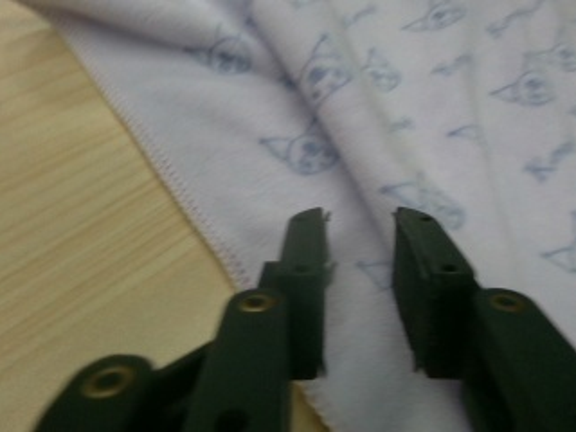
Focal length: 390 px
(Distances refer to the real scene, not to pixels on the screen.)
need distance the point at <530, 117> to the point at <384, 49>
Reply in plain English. The straight-line distance between the point at <530, 117> and the point at <384, 49> is 7cm.
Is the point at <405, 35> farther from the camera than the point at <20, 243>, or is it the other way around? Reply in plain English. Between the point at <405, 35> and the point at <20, 243>, the greater distance from the camera belongs to the point at <405, 35>.
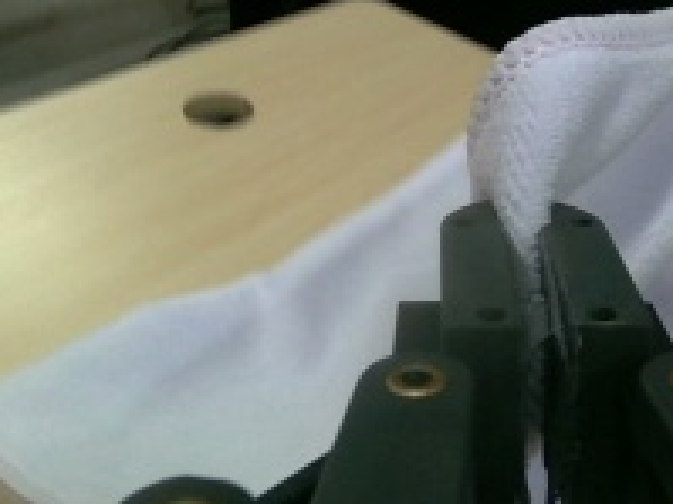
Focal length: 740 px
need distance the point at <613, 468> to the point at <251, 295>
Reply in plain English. The straight-line distance between the point at <613, 468> and the point at <251, 295> is 33cm.
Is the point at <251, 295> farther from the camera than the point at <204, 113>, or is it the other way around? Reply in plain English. Between the point at <251, 295> and the point at <204, 113>, the greater distance from the camera belongs to the point at <204, 113>.
